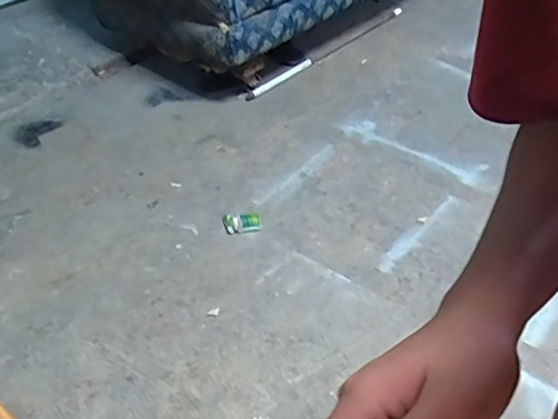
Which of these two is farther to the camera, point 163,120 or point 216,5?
point 163,120

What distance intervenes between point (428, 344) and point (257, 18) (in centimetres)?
179.7

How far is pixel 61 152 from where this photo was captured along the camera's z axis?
6.127 feet

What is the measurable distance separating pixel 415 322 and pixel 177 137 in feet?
3.474

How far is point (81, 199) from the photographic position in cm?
169.0

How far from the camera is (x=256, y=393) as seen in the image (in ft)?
3.944

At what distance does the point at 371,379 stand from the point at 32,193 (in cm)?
167.9

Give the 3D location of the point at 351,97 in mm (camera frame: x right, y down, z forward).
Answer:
(277, -421, 2158)

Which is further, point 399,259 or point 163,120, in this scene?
point 163,120

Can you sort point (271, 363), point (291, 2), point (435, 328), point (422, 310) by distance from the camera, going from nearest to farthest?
point (435, 328) < point (271, 363) < point (422, 310) < point (291, 2)

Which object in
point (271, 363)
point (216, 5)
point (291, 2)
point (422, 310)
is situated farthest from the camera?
point (291, 2)

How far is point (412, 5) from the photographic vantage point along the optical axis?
8.722ft

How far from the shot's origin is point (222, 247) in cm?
154.8

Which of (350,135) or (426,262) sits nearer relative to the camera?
(426,262)

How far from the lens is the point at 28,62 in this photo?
2.256 metres

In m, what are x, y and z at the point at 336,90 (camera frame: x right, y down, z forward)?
(0.224, -0.455, 2.194)

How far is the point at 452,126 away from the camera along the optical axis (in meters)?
1.946

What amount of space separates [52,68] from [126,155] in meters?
0.665

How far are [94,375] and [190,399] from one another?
24.8 cm

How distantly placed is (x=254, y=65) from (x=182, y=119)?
1.066ft

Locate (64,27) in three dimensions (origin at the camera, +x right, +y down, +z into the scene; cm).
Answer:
(-93.0, -78.2, 243.1)

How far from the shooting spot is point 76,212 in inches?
64.93

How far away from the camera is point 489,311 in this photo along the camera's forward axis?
0.992ft
